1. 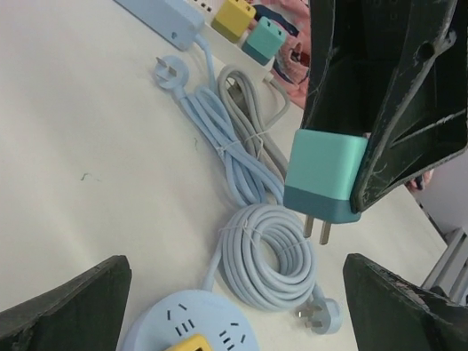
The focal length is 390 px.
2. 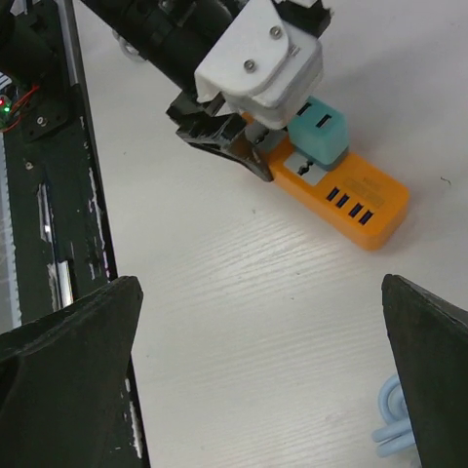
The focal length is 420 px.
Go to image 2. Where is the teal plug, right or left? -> right
